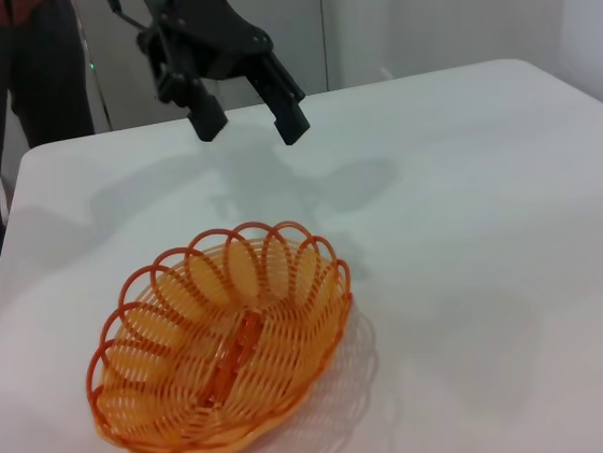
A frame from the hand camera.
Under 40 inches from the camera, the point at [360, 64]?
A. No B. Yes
A
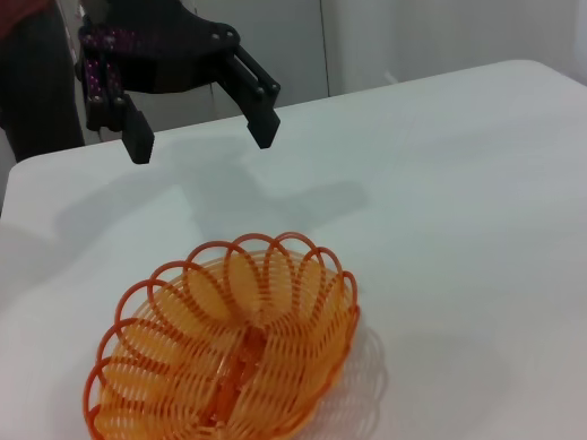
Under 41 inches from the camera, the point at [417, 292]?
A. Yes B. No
A
